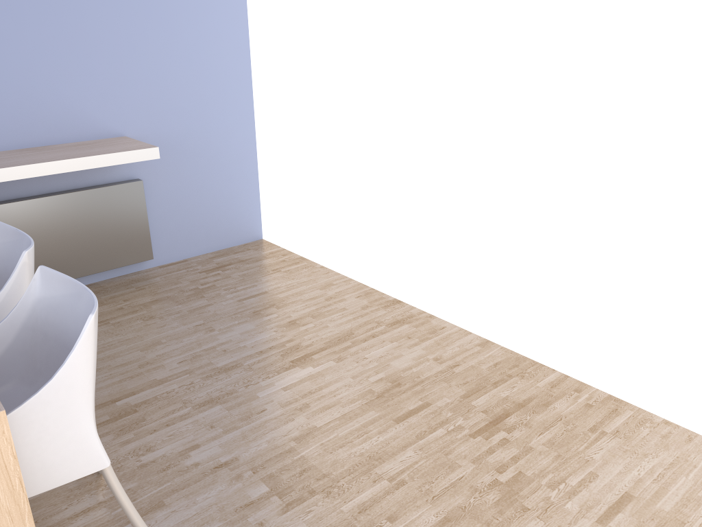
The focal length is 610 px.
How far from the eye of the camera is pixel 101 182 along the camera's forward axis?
11.6 feet

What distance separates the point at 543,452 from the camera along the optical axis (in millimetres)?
2180

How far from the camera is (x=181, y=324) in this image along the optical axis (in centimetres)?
314

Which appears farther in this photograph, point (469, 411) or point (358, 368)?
point (358, 368)

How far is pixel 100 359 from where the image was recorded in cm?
283

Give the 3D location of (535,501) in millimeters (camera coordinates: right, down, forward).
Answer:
(593, 767, 1957)

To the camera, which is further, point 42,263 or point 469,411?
point 42,263

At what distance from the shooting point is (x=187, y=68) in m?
3.68

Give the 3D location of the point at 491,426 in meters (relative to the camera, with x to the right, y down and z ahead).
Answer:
(0.54, 0.62, 2.32)

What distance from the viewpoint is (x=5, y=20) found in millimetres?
3017

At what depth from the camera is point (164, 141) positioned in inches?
146

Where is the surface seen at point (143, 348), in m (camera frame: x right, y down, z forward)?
(-0.99, 0.41, 2.91)

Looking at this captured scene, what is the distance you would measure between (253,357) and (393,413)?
77 centimetres

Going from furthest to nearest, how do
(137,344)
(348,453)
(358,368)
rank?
(137,344), (358,368), (348,453)

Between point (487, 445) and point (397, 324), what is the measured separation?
998 millimetres

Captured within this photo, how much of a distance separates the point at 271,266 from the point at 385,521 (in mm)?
2235

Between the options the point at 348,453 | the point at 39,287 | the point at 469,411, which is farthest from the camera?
the point at 469,411

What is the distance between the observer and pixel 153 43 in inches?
138

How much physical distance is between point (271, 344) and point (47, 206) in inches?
58.6

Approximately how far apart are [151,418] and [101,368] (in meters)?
0.51

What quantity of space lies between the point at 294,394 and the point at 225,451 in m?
0.43

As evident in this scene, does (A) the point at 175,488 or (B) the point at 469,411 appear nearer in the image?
(A) the point at 175,488

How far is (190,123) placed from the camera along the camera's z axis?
149 inches
